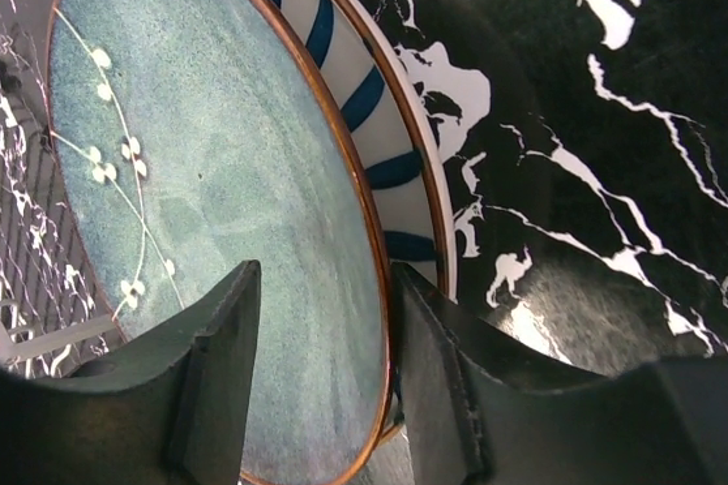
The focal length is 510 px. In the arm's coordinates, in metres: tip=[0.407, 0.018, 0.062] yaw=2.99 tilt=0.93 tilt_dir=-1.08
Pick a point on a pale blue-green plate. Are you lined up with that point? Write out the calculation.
Pale blue-green plate: pixel (208, 155)
Going straight down, the gripper lands at: (339, 268)
Error right in the picture ≈ -0.067 m
Error up in the picture ≈ 0.031 m
Picture right, in the arm's axes = (cos(yaw), sin(yaw)) = (cos(2.99), sin(2.99)) = (-0.989, 0.151)
Picture up, in the arm's axes = (-sin(yaw), cos(yaw)) = (-0.151, -0.989)
Move = error right × picture right + error up × picture up = -0.067 × (-0.989, 0.151) + 0.031 × (-0.151, -0.989) = (0.062, -0.041) m
Goal = tip + move = (0.407, 0.018) + (0.062, -0.041) = (0.469, -0.023) m
Distance to move = √(0.062² + (-0.041)²) = 0.074 m
Lined up (within 0.02 m)? 0.074 ≥ 0.02, so no
